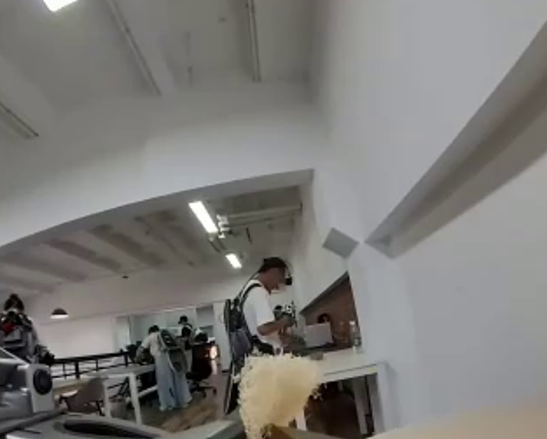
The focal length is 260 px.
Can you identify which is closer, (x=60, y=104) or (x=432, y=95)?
(x=432, y=95)

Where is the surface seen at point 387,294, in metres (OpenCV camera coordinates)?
(0.715, 0.442, 1.537)

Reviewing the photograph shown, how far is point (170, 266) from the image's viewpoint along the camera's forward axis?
15.860ft

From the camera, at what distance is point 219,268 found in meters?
4.852

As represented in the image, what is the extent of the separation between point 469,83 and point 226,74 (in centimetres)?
225.2

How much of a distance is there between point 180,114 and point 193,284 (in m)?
3.337

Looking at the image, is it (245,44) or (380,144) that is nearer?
(380,144)

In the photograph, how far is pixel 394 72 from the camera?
105.1 centimetres

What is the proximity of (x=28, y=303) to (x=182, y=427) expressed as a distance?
4882 millimetres

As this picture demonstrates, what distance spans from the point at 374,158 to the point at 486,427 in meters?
1.265

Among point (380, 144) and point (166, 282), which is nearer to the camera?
point (380, 144)

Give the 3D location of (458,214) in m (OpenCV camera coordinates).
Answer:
(0.745, -0.053, 0.976)

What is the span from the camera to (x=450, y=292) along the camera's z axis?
1.039 m

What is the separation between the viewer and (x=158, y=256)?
191.74 inches

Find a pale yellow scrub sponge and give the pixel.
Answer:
(268, 383)

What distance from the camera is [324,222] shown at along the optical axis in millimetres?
1964

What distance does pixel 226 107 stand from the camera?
2285mm

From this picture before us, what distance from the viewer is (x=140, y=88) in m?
2.433
